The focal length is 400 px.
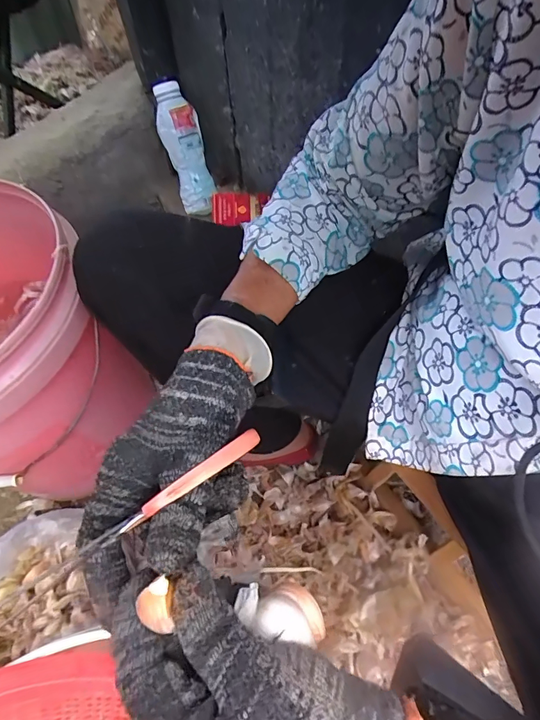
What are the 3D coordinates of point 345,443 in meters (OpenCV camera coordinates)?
(0.080, 0.088, 0.424)

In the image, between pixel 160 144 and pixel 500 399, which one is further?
pixel 160 144

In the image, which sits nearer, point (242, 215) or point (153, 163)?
point (242, 215)

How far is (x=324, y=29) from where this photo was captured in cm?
44.3

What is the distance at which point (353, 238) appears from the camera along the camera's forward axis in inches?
14.06

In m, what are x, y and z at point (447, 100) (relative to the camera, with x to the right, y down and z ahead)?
(0.106, -0.155, 0.240)

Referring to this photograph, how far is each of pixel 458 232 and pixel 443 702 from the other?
0.276 m

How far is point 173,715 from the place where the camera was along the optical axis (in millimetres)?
161

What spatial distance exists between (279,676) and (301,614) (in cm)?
3.4

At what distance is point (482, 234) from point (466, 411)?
0.386ft

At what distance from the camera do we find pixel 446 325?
0.298 metres

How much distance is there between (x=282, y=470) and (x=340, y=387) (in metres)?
0.356

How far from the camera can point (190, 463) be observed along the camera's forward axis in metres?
0.210

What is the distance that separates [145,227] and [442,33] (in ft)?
0.844

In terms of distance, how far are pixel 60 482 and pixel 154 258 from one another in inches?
15.68

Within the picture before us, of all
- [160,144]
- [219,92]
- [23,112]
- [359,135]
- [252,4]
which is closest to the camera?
[359,135]

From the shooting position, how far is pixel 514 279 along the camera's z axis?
23.0cm

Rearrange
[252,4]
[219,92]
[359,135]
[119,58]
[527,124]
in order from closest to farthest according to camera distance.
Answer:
[527,124], [359,135], [252,4], [219,92], [119,58]

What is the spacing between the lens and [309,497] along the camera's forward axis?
637 millimetres

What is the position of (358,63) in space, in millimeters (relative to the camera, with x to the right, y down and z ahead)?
(99, -331, 449)

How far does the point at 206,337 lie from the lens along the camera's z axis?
0.258 metres

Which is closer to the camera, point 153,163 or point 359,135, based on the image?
point 359,135

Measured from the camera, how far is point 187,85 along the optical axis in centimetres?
70.2
